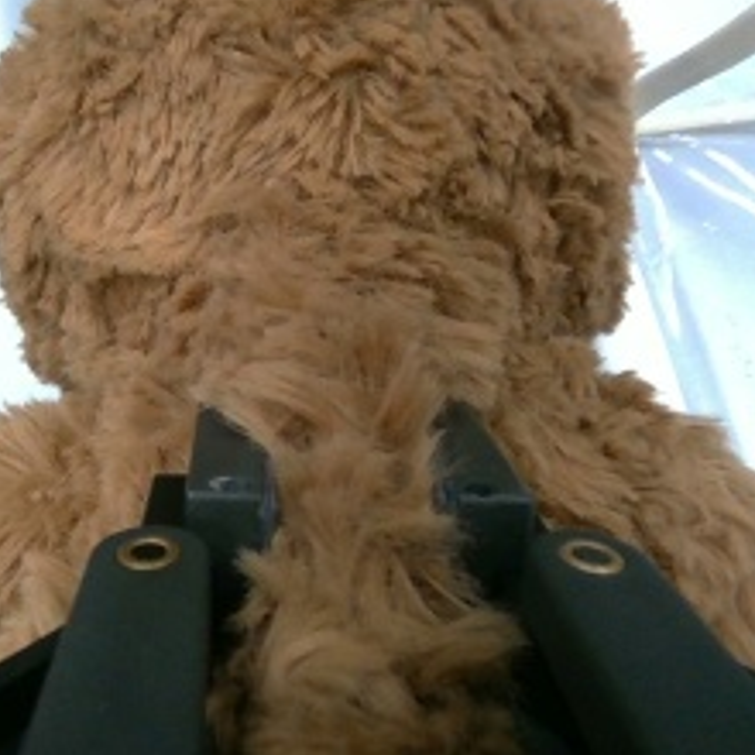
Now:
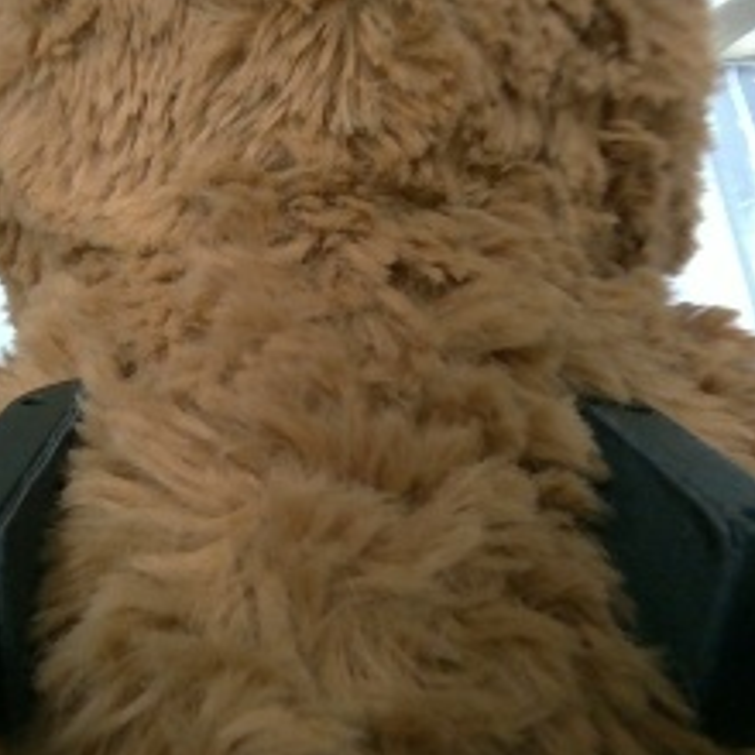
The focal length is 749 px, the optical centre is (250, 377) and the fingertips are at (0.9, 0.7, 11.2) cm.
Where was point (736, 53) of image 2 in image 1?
[641, 129]
